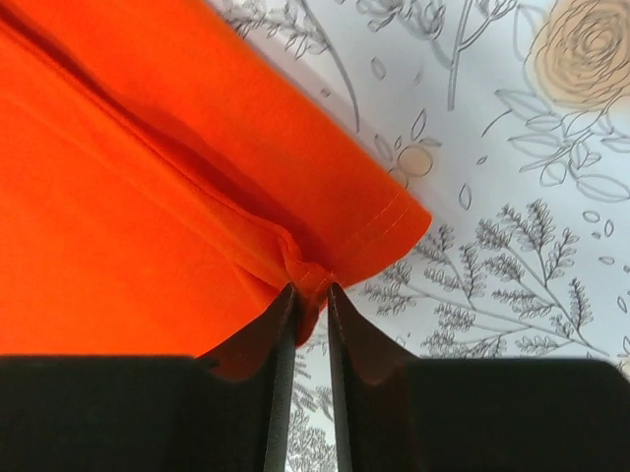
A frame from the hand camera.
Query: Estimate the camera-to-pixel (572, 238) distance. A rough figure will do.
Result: 15cm
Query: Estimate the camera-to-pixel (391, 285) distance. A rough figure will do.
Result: 17cm
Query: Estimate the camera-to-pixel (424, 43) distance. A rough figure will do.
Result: 13cm
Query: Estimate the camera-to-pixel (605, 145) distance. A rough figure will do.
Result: 13cm
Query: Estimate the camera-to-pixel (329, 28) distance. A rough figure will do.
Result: 13cm
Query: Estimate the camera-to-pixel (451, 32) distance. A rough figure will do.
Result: 12cm
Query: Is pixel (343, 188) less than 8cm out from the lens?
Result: no
